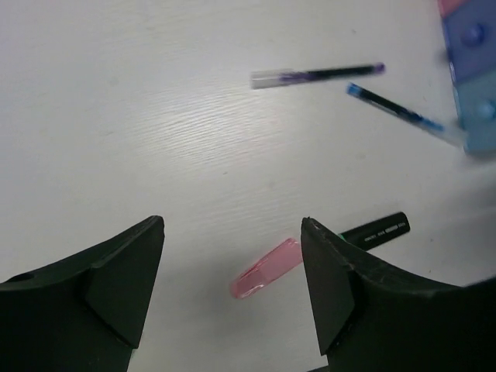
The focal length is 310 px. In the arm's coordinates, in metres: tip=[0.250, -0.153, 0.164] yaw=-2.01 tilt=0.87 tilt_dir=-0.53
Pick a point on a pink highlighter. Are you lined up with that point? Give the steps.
Pink highlighter: pixel (284, 257)
Spot straight below the gripper: (221, 202)
Offset right in the picture ≈ 0.064 m
Offset up in the picture ≈ -0.056 m
Picture right, in the arm's axes = (cos(yaw), sin(yaw)) = (cos(-2.01), sin(-2.01)) = (-0.425, -0.905)
Picture up, in the arm's axes = (-sin(yaw), cos(yaw)) = (0.905, -0.425)
Move = offset right · picture right + offset up · picture up = 0.064 · (-0.425, -0.905) + (-0.056) · (0.905, -0.425) = (-0.078, -0.034) m
Goal = tip + move = (0.250, -0.153) + (-0.078, -0.034) = (0.172, -0.187) m
Distance to move = √((-0.078)² + (-0.034)²) = 0.085 m
Lined up (within 0.02 m)? 0.085 ≥ 0.02, so no
